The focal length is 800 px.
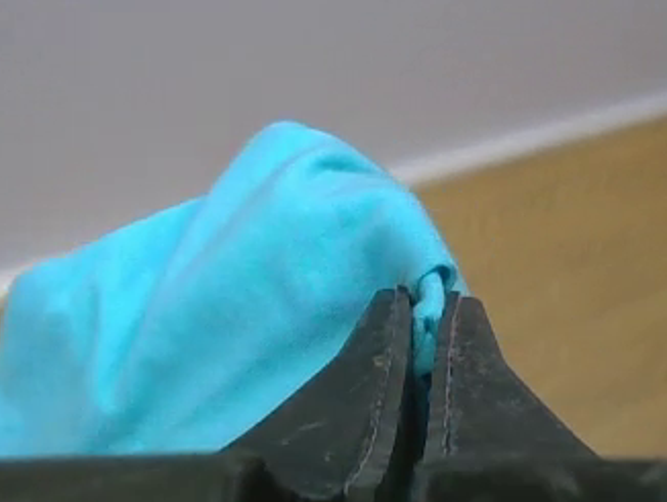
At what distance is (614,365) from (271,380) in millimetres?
535

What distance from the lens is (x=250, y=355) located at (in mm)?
151

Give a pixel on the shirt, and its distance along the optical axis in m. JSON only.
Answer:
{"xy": [213, 314], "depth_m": 0.152}

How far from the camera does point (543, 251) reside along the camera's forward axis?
0.69 metres

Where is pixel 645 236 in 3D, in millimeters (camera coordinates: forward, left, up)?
(698, -284, 13)

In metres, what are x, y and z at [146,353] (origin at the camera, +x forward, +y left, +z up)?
(0.155, 0.034, -0.019)

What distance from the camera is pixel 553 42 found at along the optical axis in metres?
0.66

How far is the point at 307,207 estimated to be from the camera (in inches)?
5.85

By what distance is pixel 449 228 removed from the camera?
708 millimetres

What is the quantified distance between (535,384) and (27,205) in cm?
40.3

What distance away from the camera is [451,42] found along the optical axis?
62.4cm

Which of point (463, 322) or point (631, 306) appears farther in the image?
point (631, 306)

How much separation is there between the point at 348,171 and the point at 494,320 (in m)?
0.52

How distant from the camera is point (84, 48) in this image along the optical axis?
53.0 cm

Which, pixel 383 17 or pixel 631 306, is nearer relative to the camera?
pixel 383 17

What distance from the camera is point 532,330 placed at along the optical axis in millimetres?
646

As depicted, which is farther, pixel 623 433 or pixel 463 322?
pixel 623 433

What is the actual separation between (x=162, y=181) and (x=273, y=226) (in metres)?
0.52
